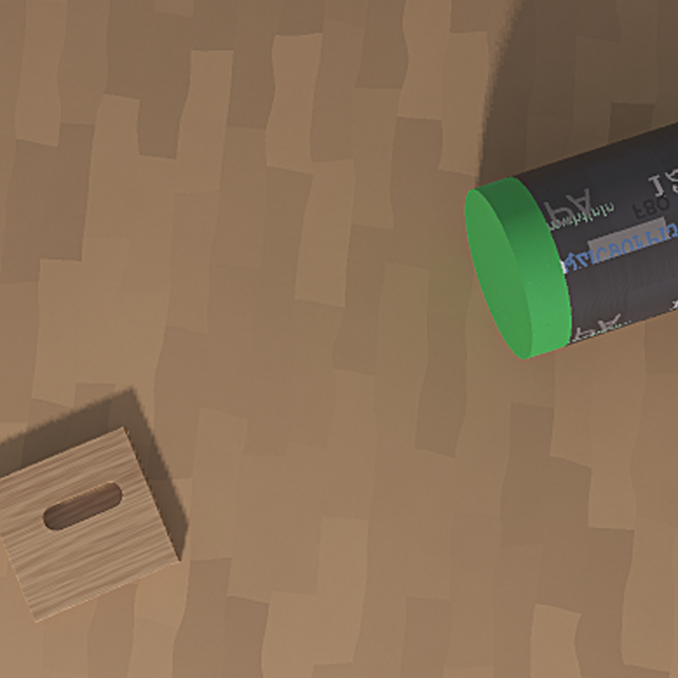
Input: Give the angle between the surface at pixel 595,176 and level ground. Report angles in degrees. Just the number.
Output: 36
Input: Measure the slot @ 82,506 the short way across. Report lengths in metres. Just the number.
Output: 0.010
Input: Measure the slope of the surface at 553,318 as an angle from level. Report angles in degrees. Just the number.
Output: 46
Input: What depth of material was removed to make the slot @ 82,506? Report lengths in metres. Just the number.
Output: 0.007
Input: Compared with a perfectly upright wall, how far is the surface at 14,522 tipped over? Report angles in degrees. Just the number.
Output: 90
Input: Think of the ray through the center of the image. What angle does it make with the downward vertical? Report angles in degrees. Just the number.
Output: 9
